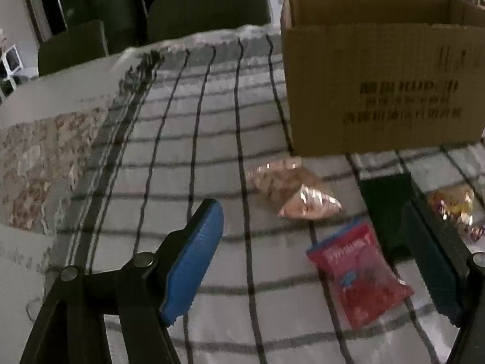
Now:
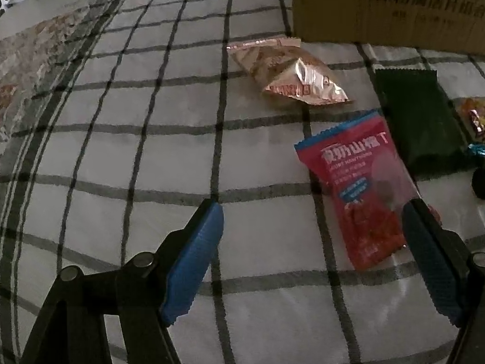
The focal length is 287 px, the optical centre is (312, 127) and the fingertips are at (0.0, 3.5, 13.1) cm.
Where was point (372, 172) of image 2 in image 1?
[359, 266]
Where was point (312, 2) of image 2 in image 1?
[308, 129]
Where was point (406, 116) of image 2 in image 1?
[385, 215]
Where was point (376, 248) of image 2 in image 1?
[366, 313]
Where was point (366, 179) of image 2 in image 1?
[356, 271]
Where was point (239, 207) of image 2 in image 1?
[269, 293]
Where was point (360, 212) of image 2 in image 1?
[353, 292]
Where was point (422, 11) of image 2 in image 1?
[396, 124]
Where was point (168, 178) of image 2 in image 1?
[213, 275]
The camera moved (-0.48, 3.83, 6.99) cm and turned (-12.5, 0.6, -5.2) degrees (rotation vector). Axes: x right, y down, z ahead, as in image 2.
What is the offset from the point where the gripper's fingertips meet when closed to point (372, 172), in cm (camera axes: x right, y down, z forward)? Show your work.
In image 1: (359, 266)
Lens distortion: too large to triangulate
Depth ≈ 14.7 cm
Right of the camera = (x - centre x) × depth / focal length = (372 - 312) × 14.7 / 287 = 3.1 cm
Down from the camera = (y - centre y) × depth / focal length = (172 - 127) × 14.7 / 287 = 2.3 cm
From the fingertips = (right, down, depth) - fingertips = (3.1, 2.3, 14.7) - (0.0, 3.5, 13.1) = (3.1, -1.2, 1.6) cm
Would the fingertips close on that exact spot? no
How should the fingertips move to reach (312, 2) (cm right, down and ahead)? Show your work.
In image 1: (308, 129)
Lens distortion: too large to triangulate
Depth ≈ 21.4 cm
Right of the camera ≈ 0.0 cm
Down from the camera ≈ -10.0 cm
From the fingertips = (right, down, depth) - fingertips = (0.0, -10.0, 21.4) - (0.0, 3.5, 13.1) = (0.0, -13.5, 8.3) cm
Would the fingertips close on that exact spot? no
